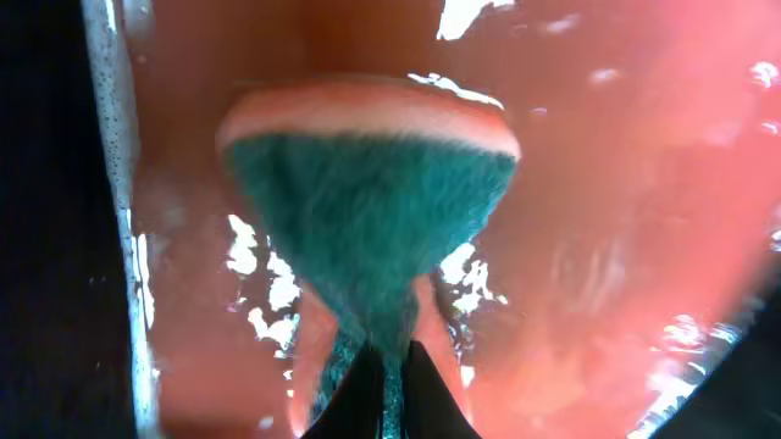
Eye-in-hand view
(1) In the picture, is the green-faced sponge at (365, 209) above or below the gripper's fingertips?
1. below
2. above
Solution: 2
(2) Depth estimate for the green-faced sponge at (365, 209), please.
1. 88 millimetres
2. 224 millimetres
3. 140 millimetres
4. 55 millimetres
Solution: 1
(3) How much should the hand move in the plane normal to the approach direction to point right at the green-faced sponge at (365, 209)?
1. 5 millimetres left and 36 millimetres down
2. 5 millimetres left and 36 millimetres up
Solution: 2
